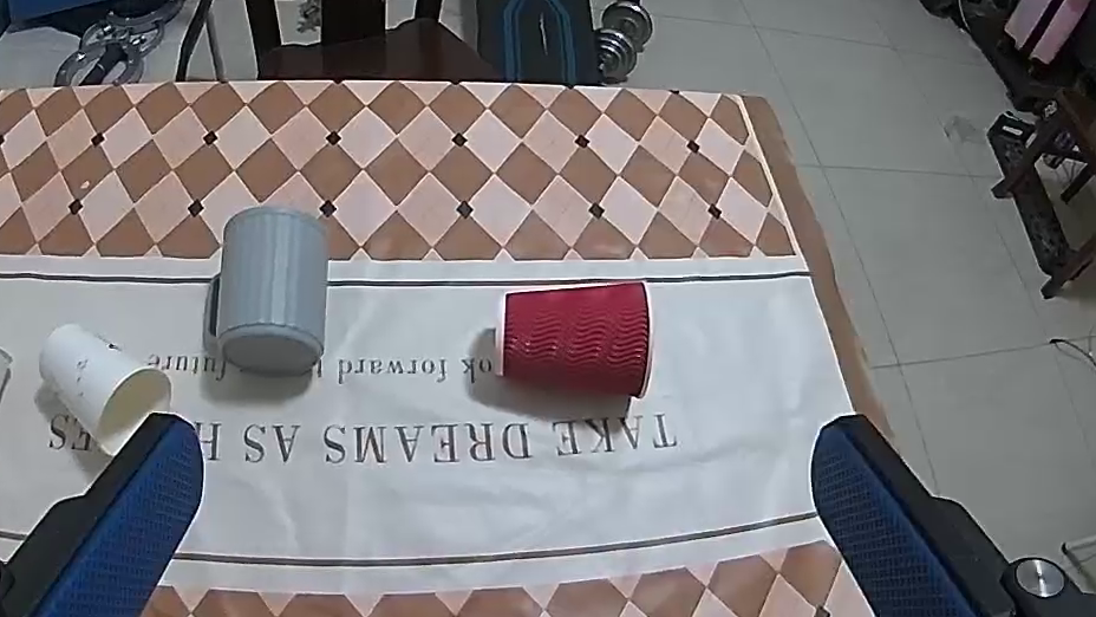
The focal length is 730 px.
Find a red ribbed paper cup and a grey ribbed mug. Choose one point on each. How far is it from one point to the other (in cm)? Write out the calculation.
Red ribbed paper cup: at (561, 339), depth ≈ 49.9 cm
Grey ribbed mug: at (266, 313), depth ≈ 46.4 cm
Offset in the image plane ≈ 19.9 cm
Depth offset = 49.9 − 46.4 = 3.5 cm
Total distance = √(offset in the image plane² + depth offset²) = √(19.9² + 3.5²) = 20.2 cm
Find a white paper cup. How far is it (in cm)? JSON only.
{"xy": [109, 393], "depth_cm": 41.7}
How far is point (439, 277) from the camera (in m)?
0.592
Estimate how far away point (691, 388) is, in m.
0.559
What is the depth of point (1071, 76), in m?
2.127
